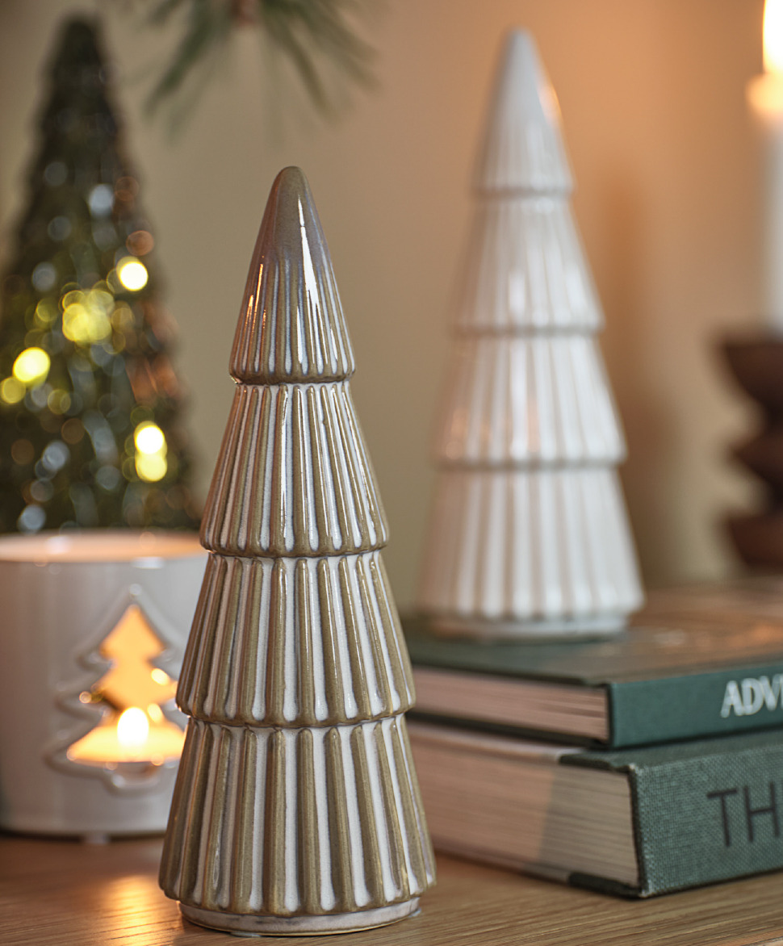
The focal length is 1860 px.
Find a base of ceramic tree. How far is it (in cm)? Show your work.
Location: (299, 922)
Opposite edges: (186, 918), (414, 912)
Apparent span = sqrt((414 - 186)^2 + (918 - 912)^2) = 228 px
Actual span: about 5.4 cm
Depth = focal length * actual span / apparent span = 1860 * 5.4 / 228 = 44.1 cm
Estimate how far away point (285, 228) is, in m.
0.439
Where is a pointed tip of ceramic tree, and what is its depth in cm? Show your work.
Location: (291, 296)
Opposite edges: (291, 168), (291, 381)
Apparent span = 381 - 168 = 213 px
Actual span: about 5.0 cm
Depth = focal length * actual span / apparent span = 1860 * 5.0 / 213 = 43.7 cm
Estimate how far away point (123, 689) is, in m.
0.538
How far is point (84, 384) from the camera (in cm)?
60.8
